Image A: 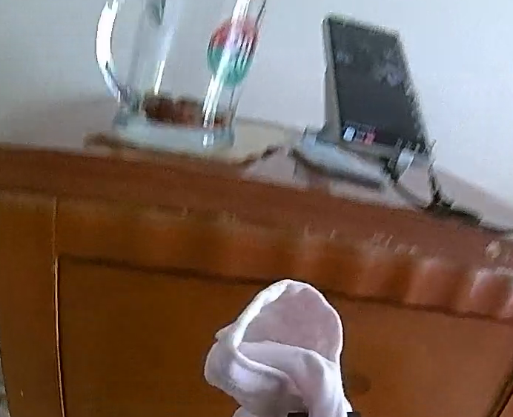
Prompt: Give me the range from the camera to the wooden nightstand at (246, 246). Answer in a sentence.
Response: The range from the camera to the wooden nightstand at (246, 246) is 27.5 centimeters.

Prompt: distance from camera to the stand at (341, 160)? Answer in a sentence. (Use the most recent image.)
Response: From where the picture was taken, the stand at (341, 160) is about 31.8 centimeters away.

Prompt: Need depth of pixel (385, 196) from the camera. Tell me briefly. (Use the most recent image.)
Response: The range from the camera to pixel (385, 196) is 27.1 centimeters.

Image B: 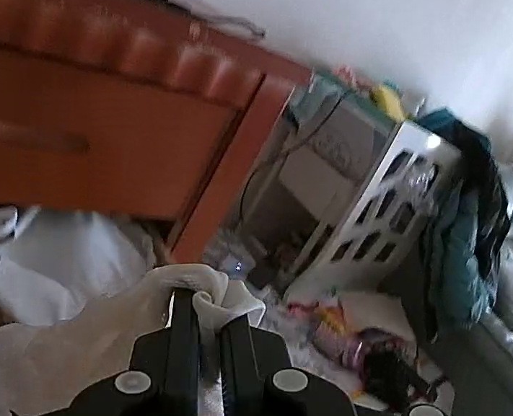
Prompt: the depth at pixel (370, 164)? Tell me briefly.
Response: Pixel (370, 164) is at a depth of 87.8 centimeters.

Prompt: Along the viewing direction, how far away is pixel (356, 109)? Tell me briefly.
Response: The distance from the camera to pixel (356, 109) is 85.8 centimeters.

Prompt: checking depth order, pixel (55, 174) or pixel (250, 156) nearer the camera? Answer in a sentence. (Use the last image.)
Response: The nearer to the camera, of pixel (55, 174) and pixel (250, 156), is pixel (55, 174).

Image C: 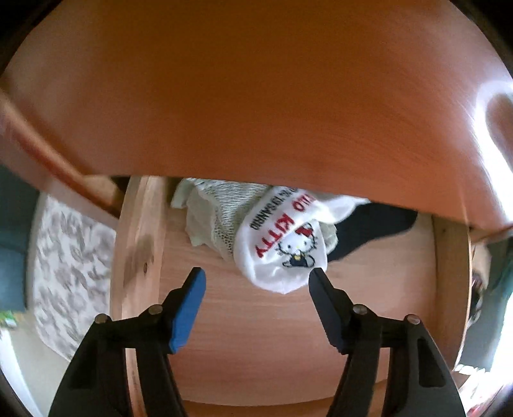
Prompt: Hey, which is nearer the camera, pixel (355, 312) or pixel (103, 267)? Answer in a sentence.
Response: In the comparison between pixel (355, 312) and pixel (103, 267), the closer to the camera is pixel (355, 312).

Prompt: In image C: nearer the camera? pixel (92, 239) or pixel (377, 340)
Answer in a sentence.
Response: When pixel (92, 239) and pixel (377, 340) are compared by distance to the camera, the closer is pixel (377, 340).

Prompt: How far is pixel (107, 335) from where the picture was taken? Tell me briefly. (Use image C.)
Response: Pixel (107, 335) sits 5.3 centimeters from the camera.

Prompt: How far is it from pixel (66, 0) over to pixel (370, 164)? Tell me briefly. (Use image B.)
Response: Pixel (66, 0) and pixel (370, 164) sit about 71.7 centimeters from each other.

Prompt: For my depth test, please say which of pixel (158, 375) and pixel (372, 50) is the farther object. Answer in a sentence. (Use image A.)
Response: Of pixel (158, 375) and pixel (372, 50), the one farther from the camera is pixel (372, 50).

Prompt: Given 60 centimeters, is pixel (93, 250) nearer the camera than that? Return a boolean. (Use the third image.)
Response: true

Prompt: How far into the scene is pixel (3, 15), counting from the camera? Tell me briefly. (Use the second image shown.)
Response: The distance between the lens and pixel (3, 15) is 25.8 centimeters.

